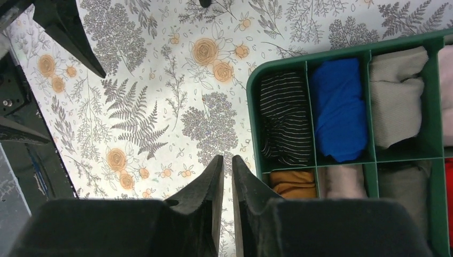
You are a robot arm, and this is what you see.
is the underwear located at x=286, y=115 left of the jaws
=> no
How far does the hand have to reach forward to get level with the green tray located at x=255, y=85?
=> 116 mm ahead.
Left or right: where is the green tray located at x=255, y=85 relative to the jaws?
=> I'm going with right.
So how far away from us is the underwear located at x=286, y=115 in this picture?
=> Its depth is about 251 mm.
